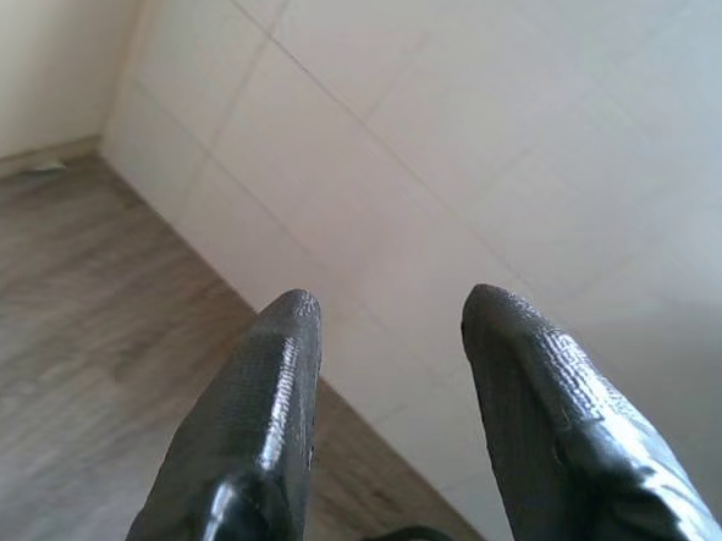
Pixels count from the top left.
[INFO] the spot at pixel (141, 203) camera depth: 1044mm
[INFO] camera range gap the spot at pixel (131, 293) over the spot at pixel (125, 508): 189mm
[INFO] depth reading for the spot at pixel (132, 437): 773mm
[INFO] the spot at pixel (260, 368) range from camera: 66mm
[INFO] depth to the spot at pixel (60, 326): 805mm
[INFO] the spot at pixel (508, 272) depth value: 753mm
